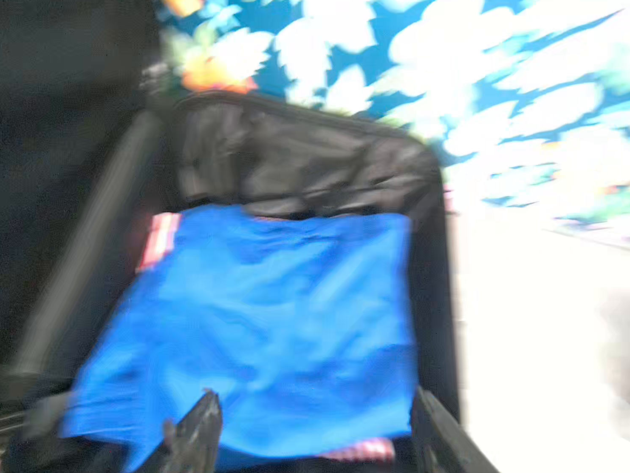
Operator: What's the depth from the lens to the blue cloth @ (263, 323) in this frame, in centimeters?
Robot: 28.2 centimeters
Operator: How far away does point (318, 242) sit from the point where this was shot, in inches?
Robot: 12.6 inches
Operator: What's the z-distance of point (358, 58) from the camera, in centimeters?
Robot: 30.6 centimeters
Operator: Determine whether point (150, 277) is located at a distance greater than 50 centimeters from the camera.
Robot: no
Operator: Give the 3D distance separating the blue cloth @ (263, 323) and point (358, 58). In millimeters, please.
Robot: 276 millimeters
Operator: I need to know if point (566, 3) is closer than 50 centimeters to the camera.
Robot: yes
